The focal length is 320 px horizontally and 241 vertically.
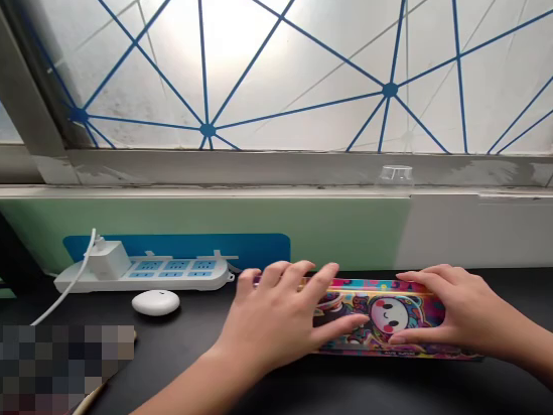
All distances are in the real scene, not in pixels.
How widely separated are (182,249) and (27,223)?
0.702ft

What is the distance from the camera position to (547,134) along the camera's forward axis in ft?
1.670

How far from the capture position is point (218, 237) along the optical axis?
20.54 inches

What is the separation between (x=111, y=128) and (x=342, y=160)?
34.3 cm

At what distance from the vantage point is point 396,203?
1.573 ft

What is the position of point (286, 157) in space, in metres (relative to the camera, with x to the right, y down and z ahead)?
(0.019, -0.100, 0.531)

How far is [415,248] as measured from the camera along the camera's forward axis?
52.4 cm

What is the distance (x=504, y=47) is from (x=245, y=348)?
0.591 m

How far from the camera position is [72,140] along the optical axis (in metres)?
0.524

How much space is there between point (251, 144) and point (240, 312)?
0.347m

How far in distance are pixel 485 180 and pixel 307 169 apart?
1.012 ft

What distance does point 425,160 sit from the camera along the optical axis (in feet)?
1.734

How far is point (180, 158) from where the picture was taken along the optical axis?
0.534 meters

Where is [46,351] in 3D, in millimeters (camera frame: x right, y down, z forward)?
(-314, 263, 429)

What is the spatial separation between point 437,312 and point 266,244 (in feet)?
0.969

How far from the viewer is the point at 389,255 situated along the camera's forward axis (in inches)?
20.93

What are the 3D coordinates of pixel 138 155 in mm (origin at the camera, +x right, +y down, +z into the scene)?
(-204, -98, 533)

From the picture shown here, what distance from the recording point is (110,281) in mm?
463
